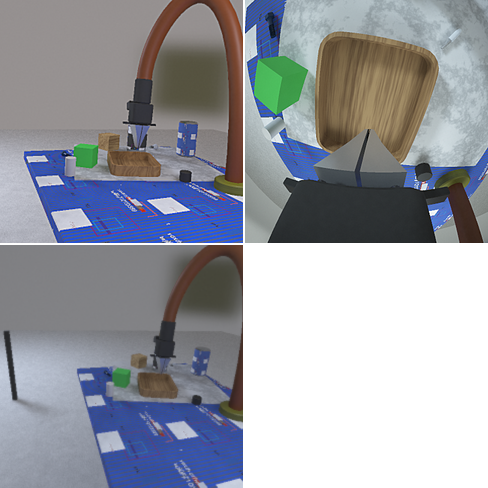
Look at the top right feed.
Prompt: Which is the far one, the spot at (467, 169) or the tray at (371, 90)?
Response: The spot at (467, 169) is farther.

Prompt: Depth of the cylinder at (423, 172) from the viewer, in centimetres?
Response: That's 19 centimetres.

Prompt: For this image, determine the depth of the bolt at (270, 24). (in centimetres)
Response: Looks like 12 centimetres.

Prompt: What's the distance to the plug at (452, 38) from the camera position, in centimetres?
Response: It's 10 centimetres away.

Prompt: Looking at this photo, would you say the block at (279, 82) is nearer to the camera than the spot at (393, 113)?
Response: yes

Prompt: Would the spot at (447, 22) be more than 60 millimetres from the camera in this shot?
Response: yes

